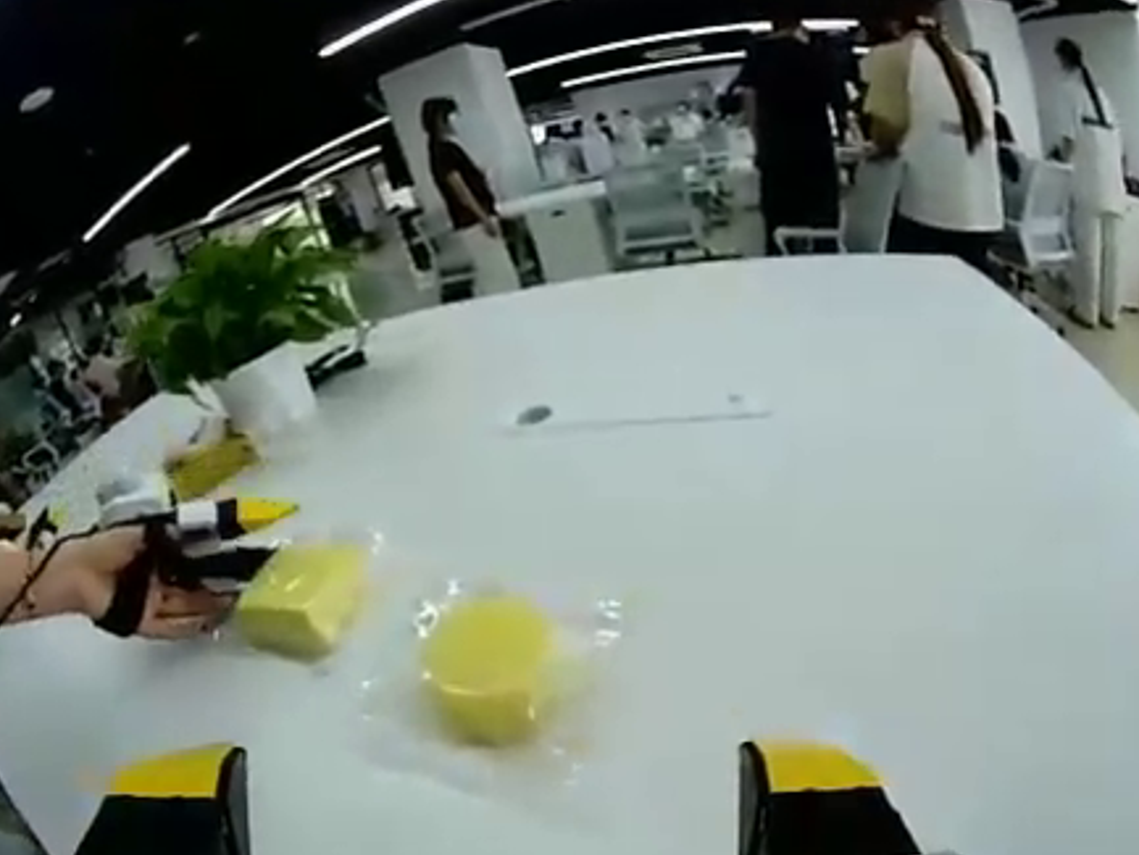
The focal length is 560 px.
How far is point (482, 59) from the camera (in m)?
4.557
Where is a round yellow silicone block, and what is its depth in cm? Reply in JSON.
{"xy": [485, 656], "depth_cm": 29.4}
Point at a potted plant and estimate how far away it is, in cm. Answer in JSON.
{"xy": [259, 295], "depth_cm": 70.5}
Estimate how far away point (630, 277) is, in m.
0.979
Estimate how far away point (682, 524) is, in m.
0.385
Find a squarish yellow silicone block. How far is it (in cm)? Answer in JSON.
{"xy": [298, 609], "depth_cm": 37.4}
